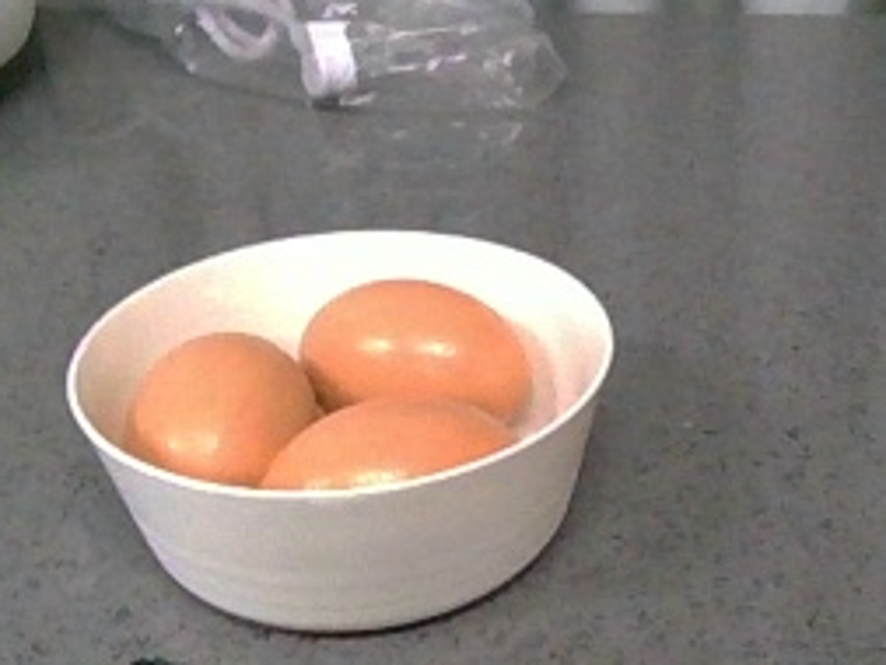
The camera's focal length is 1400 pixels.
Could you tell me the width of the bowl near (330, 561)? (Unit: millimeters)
103 mm

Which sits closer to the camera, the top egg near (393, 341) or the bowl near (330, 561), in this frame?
The bowl

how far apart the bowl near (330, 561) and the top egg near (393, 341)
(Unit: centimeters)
7.2 cm

